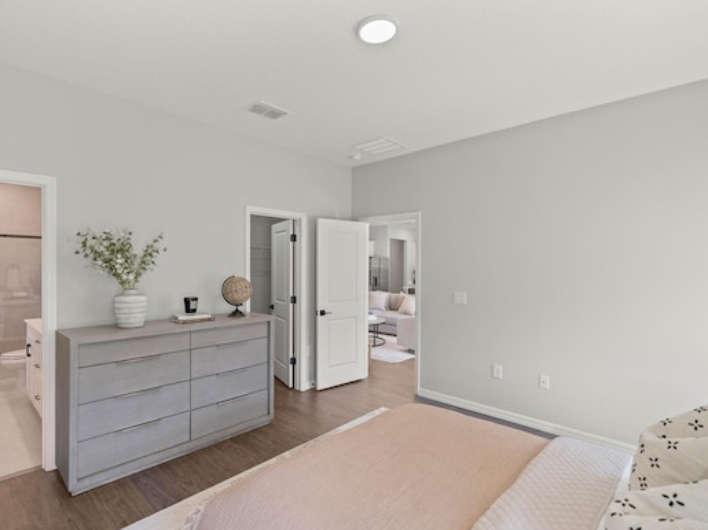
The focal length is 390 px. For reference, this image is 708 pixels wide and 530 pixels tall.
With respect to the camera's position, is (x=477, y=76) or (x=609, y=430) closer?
(x=477, y=76)

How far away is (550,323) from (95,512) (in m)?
3.61

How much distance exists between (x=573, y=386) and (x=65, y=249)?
4.13 metres

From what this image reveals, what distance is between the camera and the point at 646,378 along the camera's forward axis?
3.13 m

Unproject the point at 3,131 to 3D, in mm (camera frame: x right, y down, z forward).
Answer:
(-2283, -873, 2342)

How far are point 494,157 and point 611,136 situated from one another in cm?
91

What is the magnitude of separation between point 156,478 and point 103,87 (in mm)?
2797

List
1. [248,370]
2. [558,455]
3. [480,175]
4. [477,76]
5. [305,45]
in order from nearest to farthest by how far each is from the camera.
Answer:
[558,455]
[305,45]
[477,76]
[248,370]
[480,175]

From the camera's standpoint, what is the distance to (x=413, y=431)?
198 cm

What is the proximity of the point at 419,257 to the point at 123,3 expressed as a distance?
132 inches

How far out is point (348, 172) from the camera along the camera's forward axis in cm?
506

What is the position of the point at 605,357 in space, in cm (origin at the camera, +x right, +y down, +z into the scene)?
(200, 74, 330)

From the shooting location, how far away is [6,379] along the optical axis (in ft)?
14.6

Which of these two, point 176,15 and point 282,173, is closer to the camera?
point 176,15

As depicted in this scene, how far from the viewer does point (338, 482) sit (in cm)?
147

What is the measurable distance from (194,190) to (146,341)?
1433 millimetres

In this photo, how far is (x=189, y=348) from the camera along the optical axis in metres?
2.84

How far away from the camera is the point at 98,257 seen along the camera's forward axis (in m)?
2.59

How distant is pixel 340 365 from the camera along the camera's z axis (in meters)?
4.65

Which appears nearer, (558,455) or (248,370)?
(558,455)

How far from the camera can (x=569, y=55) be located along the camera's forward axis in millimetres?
2515

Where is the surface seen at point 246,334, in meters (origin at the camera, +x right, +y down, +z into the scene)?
(-0.93, 0.59, 3.25)

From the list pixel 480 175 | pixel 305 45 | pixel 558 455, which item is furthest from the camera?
pixel 480 175
